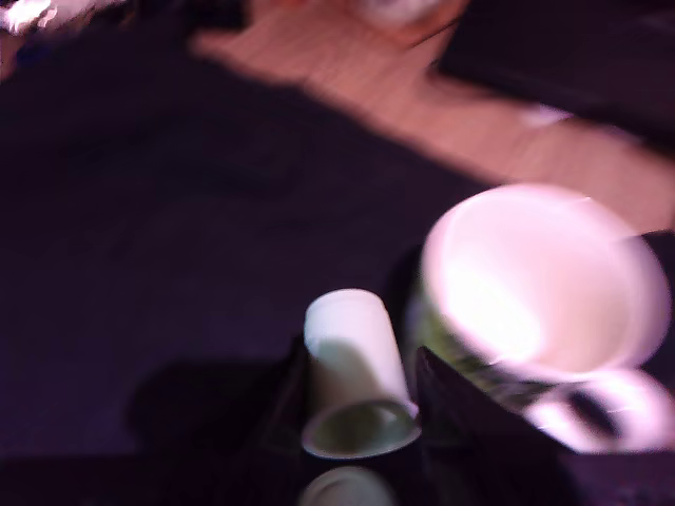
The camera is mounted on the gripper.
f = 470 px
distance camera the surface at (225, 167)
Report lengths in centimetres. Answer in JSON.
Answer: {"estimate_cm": 27.1}
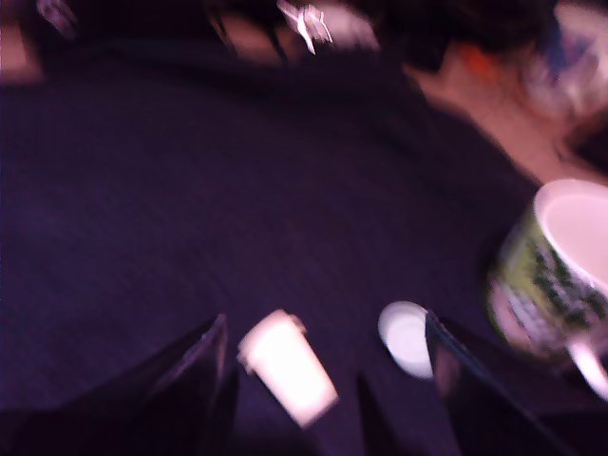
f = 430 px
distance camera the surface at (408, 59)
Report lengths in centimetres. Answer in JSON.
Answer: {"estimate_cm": 47.8}
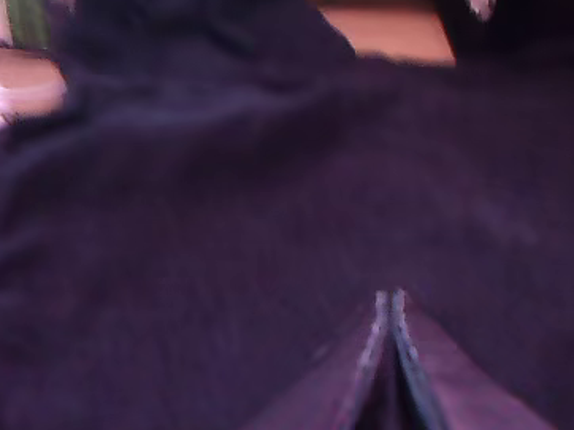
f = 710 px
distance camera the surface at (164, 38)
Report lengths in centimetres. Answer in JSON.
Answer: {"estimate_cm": 48.1}
